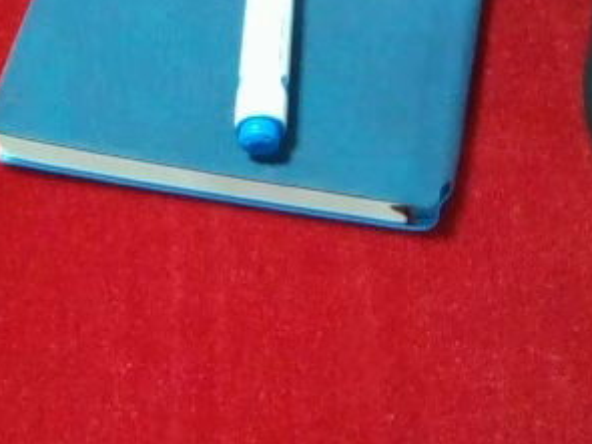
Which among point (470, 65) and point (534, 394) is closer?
point (534, 394)

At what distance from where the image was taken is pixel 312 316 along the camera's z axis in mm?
386

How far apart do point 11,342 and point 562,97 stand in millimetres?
206

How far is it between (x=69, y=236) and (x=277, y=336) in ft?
0.26

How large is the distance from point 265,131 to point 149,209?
0.05 m

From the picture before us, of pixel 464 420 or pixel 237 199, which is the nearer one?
pixel 464 420

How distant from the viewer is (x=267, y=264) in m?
0.40

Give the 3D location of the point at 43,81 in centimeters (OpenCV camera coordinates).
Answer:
(-8.6, -4.8, 41.0)

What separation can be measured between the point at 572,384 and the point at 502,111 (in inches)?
4.04

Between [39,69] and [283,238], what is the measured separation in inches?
4.02

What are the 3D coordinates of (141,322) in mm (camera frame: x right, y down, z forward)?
(-49, 32, 383)

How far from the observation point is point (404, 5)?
0.43 metres

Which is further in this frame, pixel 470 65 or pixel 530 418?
pixel 470 65

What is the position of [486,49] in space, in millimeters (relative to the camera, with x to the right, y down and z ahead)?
(67, -61, 444)

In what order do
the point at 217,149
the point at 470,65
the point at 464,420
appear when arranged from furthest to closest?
1. the point at 470,65
2. the point at 217,149
3. the point at 464,420

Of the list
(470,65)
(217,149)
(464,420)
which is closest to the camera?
(464,420)

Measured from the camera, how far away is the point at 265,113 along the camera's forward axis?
1.274 ft

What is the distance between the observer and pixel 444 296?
391mm

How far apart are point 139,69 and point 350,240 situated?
0.304ft

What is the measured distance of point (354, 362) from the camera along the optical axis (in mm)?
378

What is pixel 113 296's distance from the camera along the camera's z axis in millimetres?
388

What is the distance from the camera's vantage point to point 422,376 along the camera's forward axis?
37.6cm

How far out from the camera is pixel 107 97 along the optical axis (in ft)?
1.34
